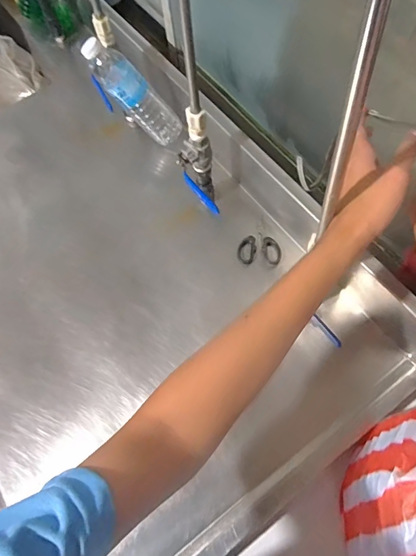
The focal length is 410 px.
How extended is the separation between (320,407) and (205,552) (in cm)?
25.6

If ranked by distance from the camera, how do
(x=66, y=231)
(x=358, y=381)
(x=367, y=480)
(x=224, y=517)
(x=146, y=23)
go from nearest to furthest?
(x=367, y=480) < (x=224, y=517) < (x=358, y=381) < (x=66, y=231) < (x=146, y=23)

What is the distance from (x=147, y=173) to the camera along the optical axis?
2.928 feet

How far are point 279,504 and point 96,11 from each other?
757 mm

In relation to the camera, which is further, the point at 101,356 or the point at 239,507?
the point at 101,356

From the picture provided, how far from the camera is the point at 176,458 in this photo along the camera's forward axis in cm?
35.0

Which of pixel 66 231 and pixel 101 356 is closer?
pixel 101 356

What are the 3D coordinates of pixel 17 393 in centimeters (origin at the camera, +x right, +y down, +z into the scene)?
(-29.3, 17.8, 63.7)

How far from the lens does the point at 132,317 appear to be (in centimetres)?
66.7

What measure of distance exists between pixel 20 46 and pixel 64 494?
3.987ft

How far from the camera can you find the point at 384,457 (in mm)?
462

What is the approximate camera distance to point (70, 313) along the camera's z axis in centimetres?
68.2

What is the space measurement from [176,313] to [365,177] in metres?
0.380

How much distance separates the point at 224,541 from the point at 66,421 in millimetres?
274

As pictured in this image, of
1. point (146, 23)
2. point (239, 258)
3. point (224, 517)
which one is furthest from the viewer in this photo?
point (146, 23)

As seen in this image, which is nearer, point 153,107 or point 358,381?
point 358,381

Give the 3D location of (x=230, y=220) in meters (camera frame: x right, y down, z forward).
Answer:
(0.040, -0.099, 0.710)

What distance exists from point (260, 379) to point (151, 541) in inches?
12.69

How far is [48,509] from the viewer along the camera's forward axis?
28.8 cm

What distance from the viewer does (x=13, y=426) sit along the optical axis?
61.6 cm

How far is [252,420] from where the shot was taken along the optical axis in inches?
22.62

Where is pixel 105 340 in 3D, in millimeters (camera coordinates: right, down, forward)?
(-160, 99, 649)

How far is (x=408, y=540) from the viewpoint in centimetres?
36.3
